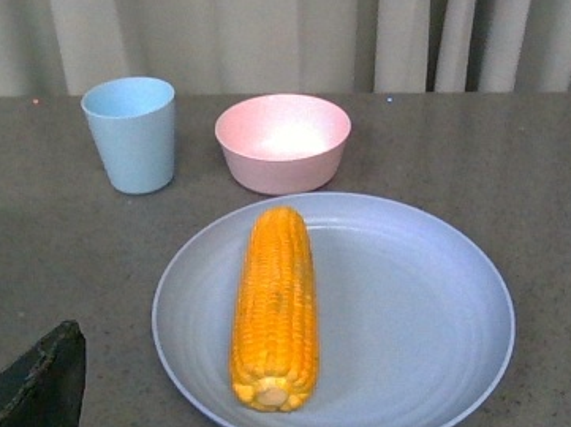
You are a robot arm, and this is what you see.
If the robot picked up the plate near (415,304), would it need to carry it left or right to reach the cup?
Left.
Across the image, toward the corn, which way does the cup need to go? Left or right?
Right.
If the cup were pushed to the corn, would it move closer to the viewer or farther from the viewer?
Closer.
